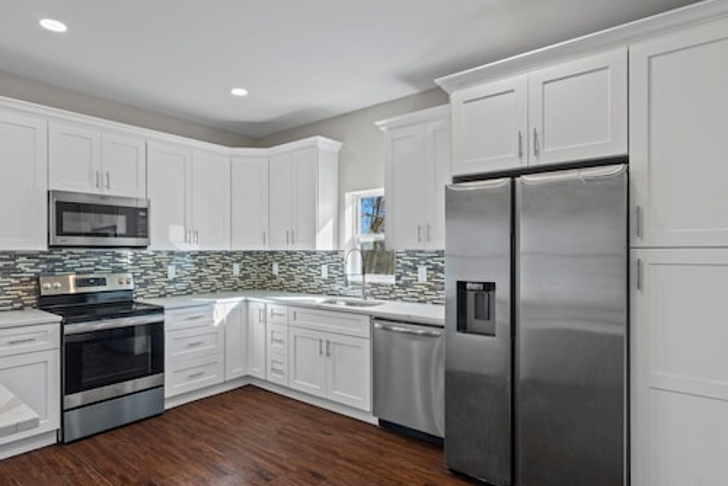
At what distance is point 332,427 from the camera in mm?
3399

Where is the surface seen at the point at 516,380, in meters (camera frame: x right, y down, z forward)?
(0.84, 0.77, 2.52)

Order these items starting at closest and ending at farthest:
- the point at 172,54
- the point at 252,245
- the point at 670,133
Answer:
the point at 670,133
the point at 172,54
the point at 252,245

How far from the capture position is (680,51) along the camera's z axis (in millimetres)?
2198

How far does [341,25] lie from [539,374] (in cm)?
231

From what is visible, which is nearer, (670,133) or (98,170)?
(670,133)

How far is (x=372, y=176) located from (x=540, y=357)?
7.67 feet

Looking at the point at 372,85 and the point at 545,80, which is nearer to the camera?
the point at 545,80

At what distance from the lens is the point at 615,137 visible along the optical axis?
91.6 inches

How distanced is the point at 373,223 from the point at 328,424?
1829mm

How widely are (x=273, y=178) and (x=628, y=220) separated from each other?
127 inches

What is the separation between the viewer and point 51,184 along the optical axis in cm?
316

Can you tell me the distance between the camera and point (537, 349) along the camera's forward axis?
2.43 m

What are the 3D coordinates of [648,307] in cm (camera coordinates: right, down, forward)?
(137, 32, 224)

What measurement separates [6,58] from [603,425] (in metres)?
4.38

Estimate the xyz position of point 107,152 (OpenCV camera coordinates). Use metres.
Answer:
(-2.12, -0.75, 3.49)

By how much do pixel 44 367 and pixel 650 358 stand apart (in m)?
3.65

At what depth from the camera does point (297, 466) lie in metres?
2.76

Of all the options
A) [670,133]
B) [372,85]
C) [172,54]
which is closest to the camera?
[670,133]

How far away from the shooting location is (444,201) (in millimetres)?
3027

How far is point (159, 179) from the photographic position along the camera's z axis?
12.7 feet

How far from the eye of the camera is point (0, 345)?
8.73 feet

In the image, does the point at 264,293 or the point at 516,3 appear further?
the point at 264,293
